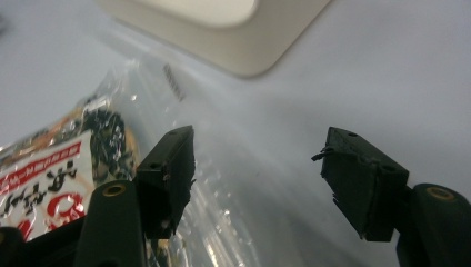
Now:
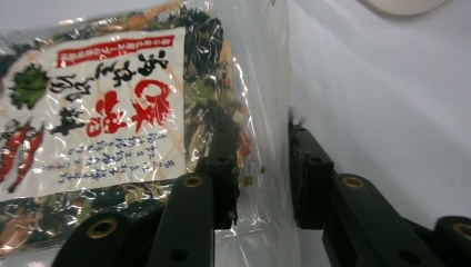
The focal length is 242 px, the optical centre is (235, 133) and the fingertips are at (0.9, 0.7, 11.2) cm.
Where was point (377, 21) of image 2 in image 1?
[236, 83]
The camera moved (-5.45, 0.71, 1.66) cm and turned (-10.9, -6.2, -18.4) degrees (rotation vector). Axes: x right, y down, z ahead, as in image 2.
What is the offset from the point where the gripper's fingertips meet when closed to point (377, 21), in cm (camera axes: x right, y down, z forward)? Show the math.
In image 1: (236, 83)
Lens distortion: small
Without the rotation = (236, 83) rotated by (10.9, 6.2, 18.4) degrees = (287, 40)
Disparity in x = 287 - 377 = -90 px
Pixels from centre = 287 - 235 = 52 px
Depth = (focal length · move right - pixels from centre · move ahead) / disparity = (242 · (-5.45) - 52 · 1.66) / (-90) = (-1318.9 - 86.32) / (-90) = -1405.22 / (-90) = 15.6 cm
Right of the camera = (x - centre x) · depth / focal length = (377 - 235) · 15.6 / 242 = 9.2 cm
Down from the camera = (y - centre y) · depth / focal length = (21 - 133) · 15.6 / 242 = -7.2 cm
Offset = (right, down, depth) - fingertips = (9.2, -7.2, 15.6) - (0.9, 0.7, 11.2) = (8.3, -7.9, 4.4) cm
Would the fingertips close on that exact spot? no
